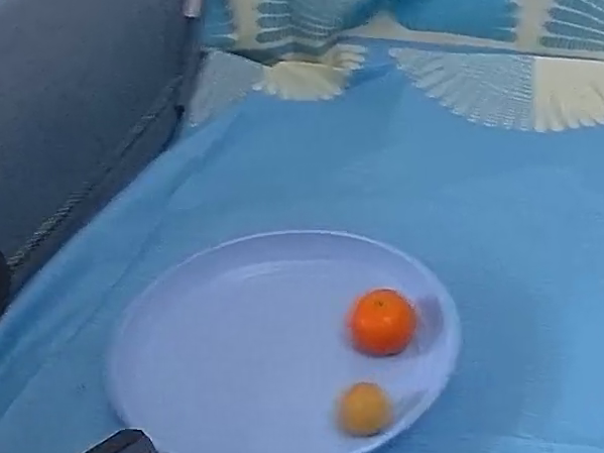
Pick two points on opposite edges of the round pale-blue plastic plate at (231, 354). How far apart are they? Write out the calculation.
True size ≈ 19.5 cm
Edges: (107, 361), (460, 349)
Size in pixels = √((460 − 107)² + (361 − 349)²) = 353 px
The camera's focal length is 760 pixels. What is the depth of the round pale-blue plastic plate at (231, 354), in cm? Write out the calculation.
Distance from the camera = focal length × true size / size in pixels = 760 × 19.5 / 353 = 42.0 cm
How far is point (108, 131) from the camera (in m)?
0.57
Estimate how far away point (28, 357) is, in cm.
43.3
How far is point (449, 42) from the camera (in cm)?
70.2
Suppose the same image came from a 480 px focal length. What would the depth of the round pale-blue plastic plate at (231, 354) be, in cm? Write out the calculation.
Distance from the camera = focal length × true size / size in pixels = 480 × 19.5 / 353 = 26.5 cm
